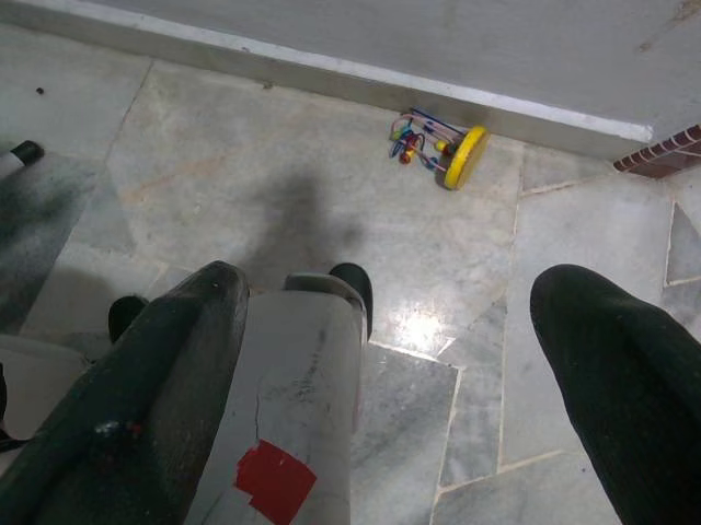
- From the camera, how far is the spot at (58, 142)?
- 0.658 m
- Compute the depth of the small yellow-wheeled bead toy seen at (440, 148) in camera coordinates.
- 0.613 m
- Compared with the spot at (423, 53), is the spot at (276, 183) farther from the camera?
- yes
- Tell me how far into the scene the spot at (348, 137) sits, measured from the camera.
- 0.631 m
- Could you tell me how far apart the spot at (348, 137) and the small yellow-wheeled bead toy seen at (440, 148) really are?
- 0.130 m
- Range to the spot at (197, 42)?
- 0.567 m
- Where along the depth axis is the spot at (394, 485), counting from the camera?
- 0.612 m
